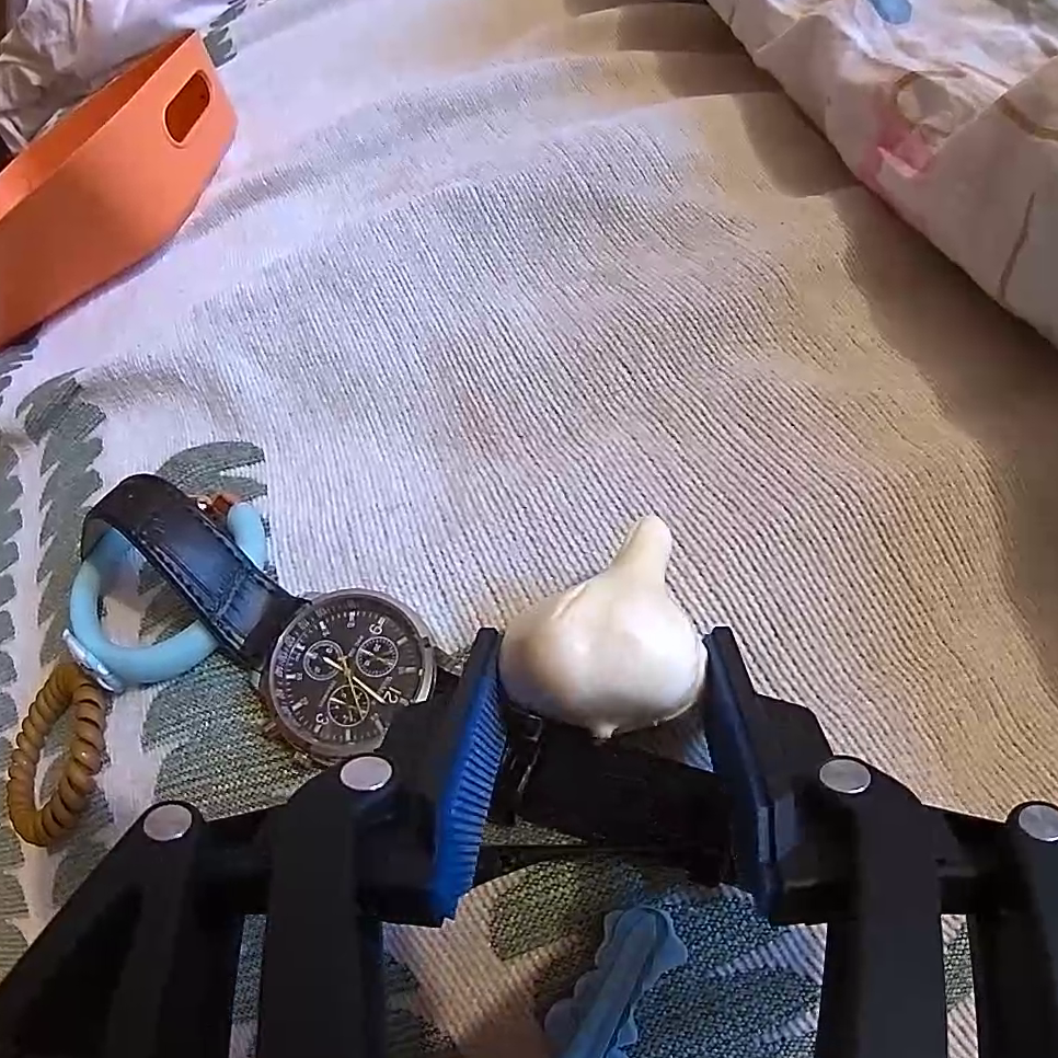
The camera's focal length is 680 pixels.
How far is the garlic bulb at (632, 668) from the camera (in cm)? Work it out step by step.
Physical size ≈ 2.7 cm
Opposite edges: (569, 588), (671, 717)
Size in pixels = √((671 − 569)² + (717 − 588)²) = 164 px
Depth = focal length × physical size / size in pixels = 680 × 2.7 / 164 = 11.2 cm
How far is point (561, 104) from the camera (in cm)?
25.0
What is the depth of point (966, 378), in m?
0.158
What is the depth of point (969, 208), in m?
0.150
